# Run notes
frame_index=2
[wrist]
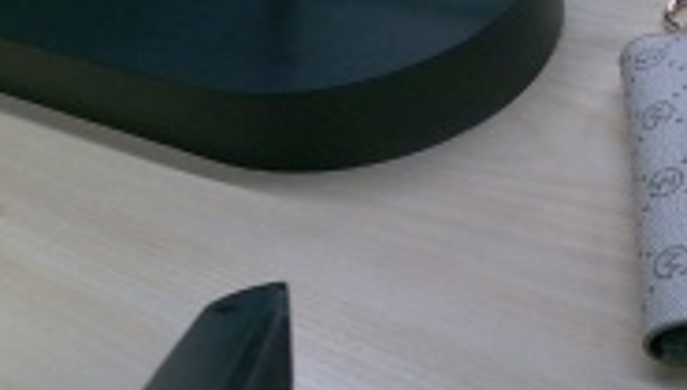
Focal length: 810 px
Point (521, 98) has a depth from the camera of 24.9 centimetres.
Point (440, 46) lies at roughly 27.4 centimetres from the camera.
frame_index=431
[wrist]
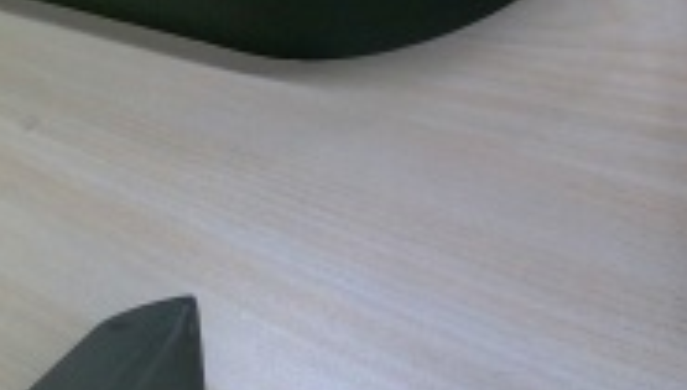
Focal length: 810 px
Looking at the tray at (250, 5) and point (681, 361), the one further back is the tray at (250, 5).
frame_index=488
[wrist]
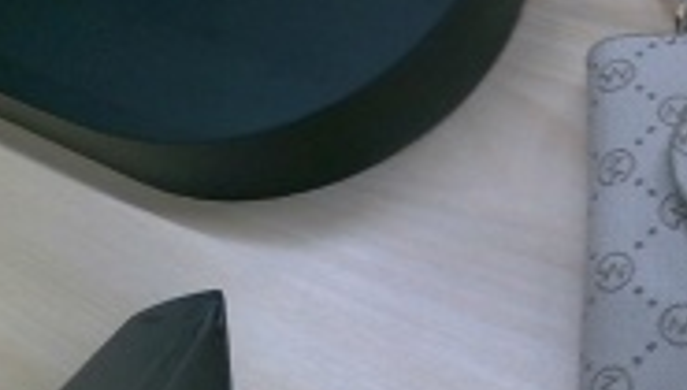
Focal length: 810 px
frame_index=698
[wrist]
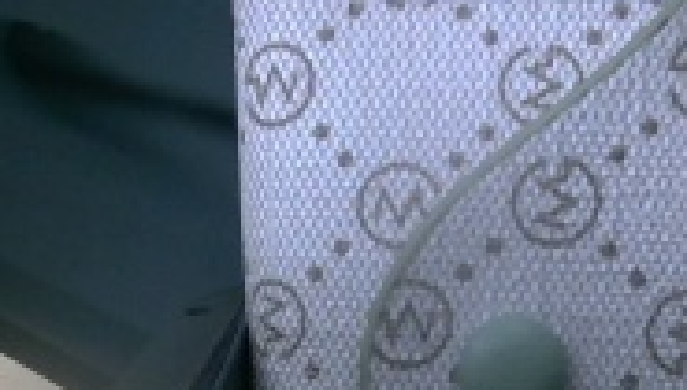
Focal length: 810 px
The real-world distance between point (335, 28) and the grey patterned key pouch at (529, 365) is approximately 3.7 centimetres.
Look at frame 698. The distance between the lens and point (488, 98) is 7.7 centimetres.
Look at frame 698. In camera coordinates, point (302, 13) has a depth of 8.0 centimetres.
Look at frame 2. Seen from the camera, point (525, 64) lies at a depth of 24.7 centimetres.
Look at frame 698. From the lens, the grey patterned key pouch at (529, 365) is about 7.4 centimetres away.
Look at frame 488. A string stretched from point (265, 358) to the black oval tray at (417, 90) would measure 7.5 centimetres.
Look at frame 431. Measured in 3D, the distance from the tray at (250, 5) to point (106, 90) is 5.7 centimetres.
